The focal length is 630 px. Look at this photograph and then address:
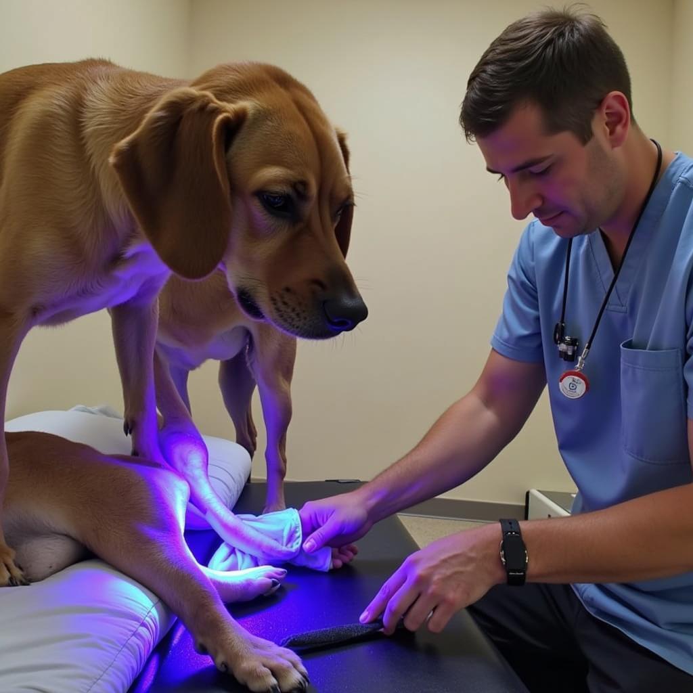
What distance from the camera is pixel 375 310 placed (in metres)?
2.95

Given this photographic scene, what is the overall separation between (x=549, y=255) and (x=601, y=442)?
385mm

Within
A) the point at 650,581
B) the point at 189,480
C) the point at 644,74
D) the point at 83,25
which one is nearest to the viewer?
the point at 650,581

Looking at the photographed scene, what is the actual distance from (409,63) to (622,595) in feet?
8.14

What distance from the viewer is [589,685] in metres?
1.04

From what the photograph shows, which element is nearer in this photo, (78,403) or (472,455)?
(472,455)

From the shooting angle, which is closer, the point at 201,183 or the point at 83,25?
the point at 201,183

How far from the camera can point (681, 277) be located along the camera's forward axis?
3.26 feet

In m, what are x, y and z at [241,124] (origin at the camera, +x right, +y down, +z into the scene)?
(-0.15, -0.31, 0.89)

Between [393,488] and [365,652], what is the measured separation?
392 mm

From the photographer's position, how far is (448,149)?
2.87 meters

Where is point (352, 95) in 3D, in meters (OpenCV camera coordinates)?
(0.03, -1.15, 2.89)

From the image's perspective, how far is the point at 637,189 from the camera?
110 cm

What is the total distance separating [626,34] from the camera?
2.78 meters

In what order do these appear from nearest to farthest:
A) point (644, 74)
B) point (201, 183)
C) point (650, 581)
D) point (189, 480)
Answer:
point (201, 183), point (650, 581), point (189, 480), point (644, 74)

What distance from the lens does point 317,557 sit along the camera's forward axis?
1161mm

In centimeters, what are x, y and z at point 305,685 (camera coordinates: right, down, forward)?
(-5, 42, 78)

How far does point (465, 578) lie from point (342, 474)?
2.09 m

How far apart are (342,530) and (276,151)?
69 cm

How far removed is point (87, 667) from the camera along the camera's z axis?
739 millimetres

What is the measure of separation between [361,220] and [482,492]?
139cm

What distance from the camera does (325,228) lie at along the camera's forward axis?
97cm

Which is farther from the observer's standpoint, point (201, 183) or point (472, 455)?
point (472, 455)
